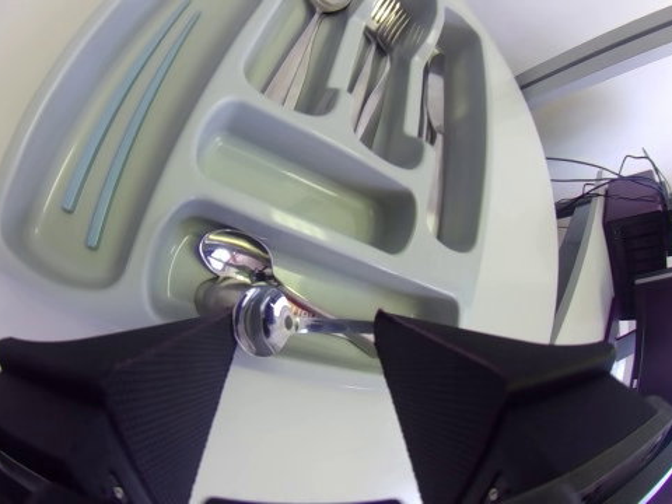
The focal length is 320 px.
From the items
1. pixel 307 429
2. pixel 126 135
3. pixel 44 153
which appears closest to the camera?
pixel 44 153

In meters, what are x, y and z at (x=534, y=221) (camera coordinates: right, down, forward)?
(0.263, -0.036, 0.361)

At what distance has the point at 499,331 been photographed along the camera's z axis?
29.2 centimetres

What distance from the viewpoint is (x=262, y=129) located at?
151mm

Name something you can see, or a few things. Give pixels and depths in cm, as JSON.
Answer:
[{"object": "tray", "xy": [59, 167], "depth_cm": 11.7}]

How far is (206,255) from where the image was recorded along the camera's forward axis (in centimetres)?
14.8

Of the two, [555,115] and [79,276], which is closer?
[79,276]

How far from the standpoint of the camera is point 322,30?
215 millimetres

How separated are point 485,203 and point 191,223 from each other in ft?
0.65

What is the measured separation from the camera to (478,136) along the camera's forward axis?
0.775 feet

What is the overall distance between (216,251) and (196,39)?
0.491 ft

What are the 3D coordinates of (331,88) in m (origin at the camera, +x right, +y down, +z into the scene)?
(-0.002, -0.095, 0.169)

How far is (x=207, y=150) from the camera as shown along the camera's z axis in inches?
5.99

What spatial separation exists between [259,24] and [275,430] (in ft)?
0.77

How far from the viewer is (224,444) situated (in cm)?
15.3

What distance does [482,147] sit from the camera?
0.754 ft

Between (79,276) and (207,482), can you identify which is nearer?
(79,276)

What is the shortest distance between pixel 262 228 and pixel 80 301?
0.298 ft
